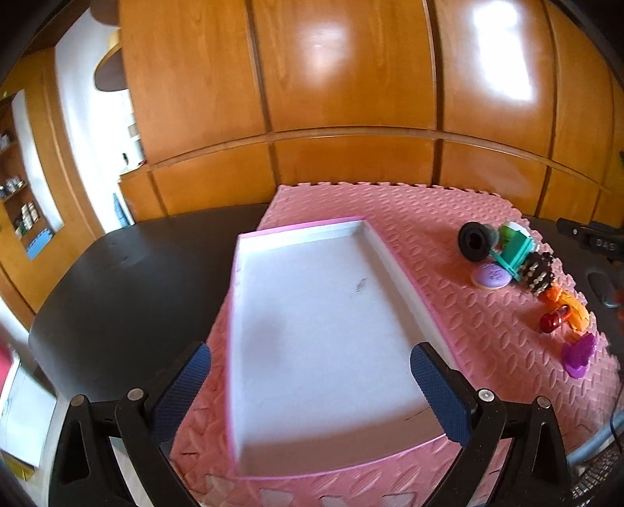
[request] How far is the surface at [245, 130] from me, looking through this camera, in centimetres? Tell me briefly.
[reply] The surface at [245, 130] sits 46.1 cm from the camera.
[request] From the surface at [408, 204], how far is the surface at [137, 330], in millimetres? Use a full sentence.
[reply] The direct distance between the surface at [408, 204] and the surface at [137, 330] works out to 518 mm.
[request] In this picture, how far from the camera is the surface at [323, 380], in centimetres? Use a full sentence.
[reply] The z-distance from the camera to the surface at [323, 380] is 19.5 cm.
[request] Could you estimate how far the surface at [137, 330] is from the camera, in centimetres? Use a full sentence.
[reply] The camera is separated from the surface at [137, 330] by 28.3 cm.
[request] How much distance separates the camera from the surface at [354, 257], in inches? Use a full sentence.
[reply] The surface at [354, 257] appears at a camera distance of 12.4 in.
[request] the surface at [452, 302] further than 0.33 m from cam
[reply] no
